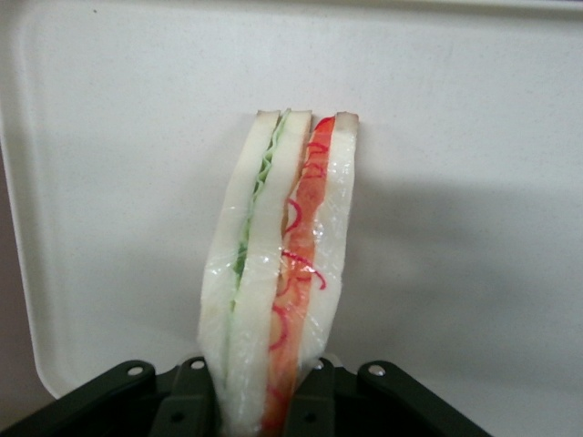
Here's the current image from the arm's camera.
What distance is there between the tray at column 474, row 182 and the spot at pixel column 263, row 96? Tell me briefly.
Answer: It comes to 11.8 cm.
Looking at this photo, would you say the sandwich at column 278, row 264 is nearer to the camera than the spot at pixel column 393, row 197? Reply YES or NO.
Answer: YES
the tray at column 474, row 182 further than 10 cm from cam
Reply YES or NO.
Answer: YES
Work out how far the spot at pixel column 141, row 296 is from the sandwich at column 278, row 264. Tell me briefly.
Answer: Roughly 14.9 cm.
